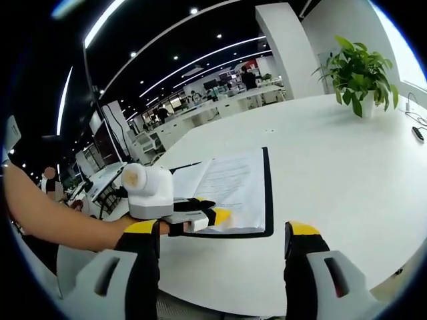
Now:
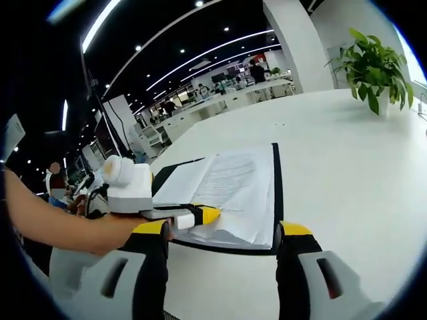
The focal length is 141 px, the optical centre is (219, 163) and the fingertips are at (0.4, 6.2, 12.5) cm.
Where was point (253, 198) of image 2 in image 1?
[248, 194]
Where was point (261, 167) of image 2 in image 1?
[254, 169]
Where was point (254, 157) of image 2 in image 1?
[248, 161]
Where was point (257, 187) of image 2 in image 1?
[252, 187]
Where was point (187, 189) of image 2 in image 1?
[187, 188]
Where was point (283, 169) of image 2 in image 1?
[272, 171]
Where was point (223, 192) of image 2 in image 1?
[220, 189]
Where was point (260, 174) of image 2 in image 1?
[254, 175]
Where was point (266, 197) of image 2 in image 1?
[259, 194]
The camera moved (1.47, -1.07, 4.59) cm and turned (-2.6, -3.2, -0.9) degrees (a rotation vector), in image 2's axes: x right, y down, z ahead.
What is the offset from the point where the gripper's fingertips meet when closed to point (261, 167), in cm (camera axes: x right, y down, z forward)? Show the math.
Match in image 1: (254, 169)
Lens distortion: small
Without the rotation = (254, 169) rotated by (2.6, 3.2, 0.9) degrees = (262, 163)
Disparity in y = 163 - 167 = -4 px, too small to triangulate
Depth ≈ 32.1 cm
Right of the camera ≈ 9.9 cm
Down from the camera ≈ 0.8 cm
From the fingertips = (right, down, depth) - fingertips = (9.9, 0.8, 32.1) - (0.4, 6.2, 12.5) = (9.5, -5.4, 19.6) cm
Between the fingers? no
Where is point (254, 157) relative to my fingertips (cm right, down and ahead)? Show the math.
Match in image 1: (248, 161)
Lens distortion: small
Without the rotation = (248, 161) rotated by (2.6, 3.2, 0.9) degrees = (256, 155)
Disparity in x = 256 - 254 = 2 px, too small to triangulate
Depth ≈ 36.6 cm
Right of the camera ≈ 9.4 cm
Down from the camera ≈ -1.6 cm
From the fingertips = (right, down, depth) - fingertips = (9.4, -1.6, 36.6) - (0.4, 6.2, 12.5) = (9.0, -7.8, 24.1) cm
Between the fingers? no
